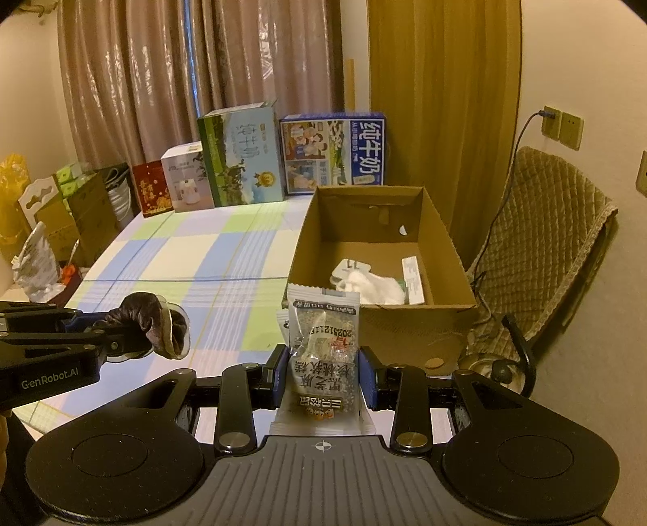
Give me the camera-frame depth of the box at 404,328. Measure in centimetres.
About 31.8 centimetres

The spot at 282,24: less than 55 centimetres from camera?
No

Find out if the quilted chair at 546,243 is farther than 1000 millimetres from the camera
No

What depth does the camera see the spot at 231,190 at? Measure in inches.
About 31.2 inches

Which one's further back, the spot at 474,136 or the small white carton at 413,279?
The spot at 474,136

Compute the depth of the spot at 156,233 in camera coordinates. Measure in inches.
About 29.1 inches

